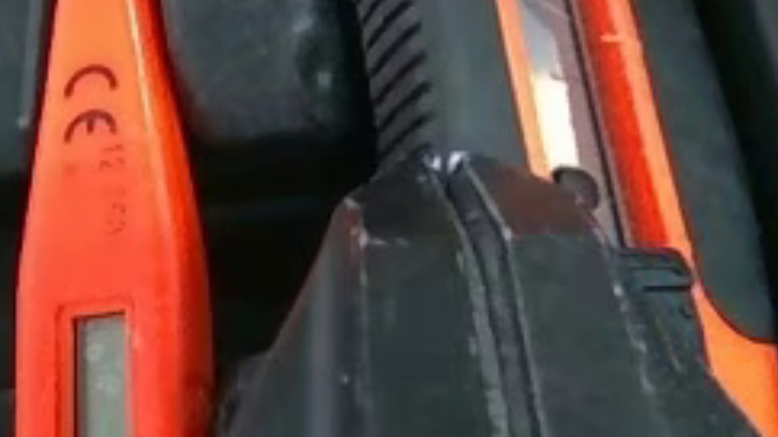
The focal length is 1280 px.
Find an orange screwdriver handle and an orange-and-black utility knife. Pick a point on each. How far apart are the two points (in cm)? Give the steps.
Orange screwdriver handle: at (110, 294), depth: about 11.2 cm
Orange-and-black utility knife: at (496, 17), depth: about 11.5 cm
Gap in the image plane: about 4.2 cm
Depth gap = 11.5 - 11.2 = 0.3 cm
Total distance = sqrt(gap in the image plane^2 + depth gap^2) = sqrt(4.2^2 + 0.3^2) = 4.2 cm
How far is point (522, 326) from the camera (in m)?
0.070
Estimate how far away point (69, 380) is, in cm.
11.0
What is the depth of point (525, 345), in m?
0.069
